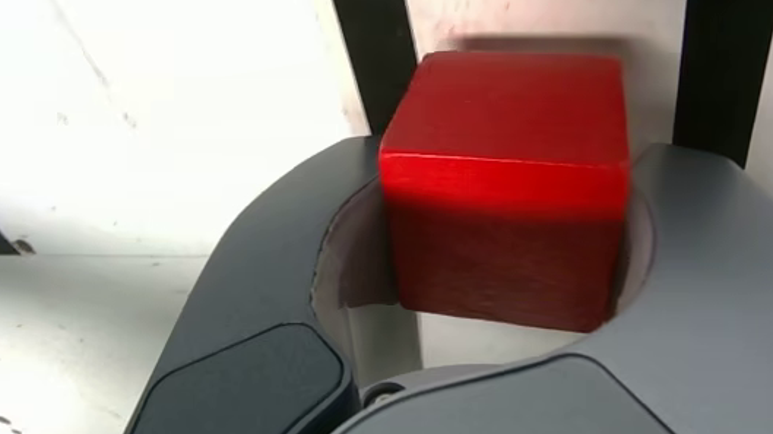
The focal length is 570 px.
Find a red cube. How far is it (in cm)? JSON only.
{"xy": [510, 186], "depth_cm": 9.2}
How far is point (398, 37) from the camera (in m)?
0.141
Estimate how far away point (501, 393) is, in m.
0.060
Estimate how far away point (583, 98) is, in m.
0.102
